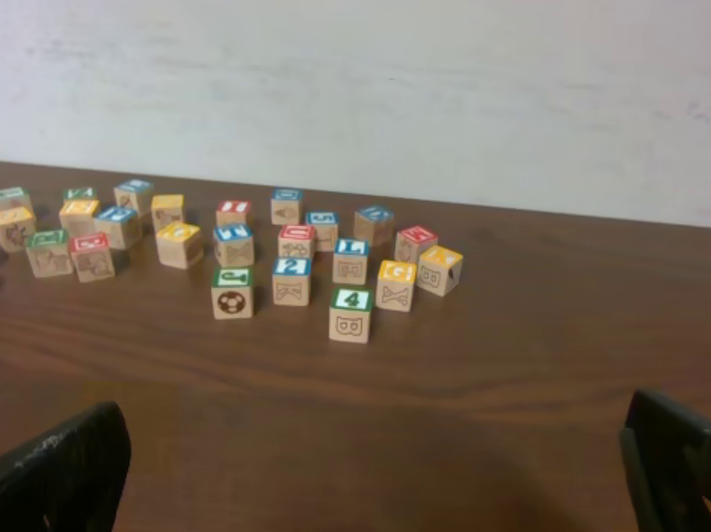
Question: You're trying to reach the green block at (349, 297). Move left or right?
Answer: left

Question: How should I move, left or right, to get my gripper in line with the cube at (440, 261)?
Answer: right

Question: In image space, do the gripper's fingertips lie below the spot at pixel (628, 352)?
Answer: yes

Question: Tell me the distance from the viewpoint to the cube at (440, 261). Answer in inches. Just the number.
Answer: 17.0

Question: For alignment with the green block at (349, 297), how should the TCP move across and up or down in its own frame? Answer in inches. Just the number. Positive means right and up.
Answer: [-0.6, -4.3]

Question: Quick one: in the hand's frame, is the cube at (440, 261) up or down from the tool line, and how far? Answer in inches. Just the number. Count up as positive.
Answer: -4.1

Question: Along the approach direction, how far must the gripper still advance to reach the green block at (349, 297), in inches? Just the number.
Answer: 10.2

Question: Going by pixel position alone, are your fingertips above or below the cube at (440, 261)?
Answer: below

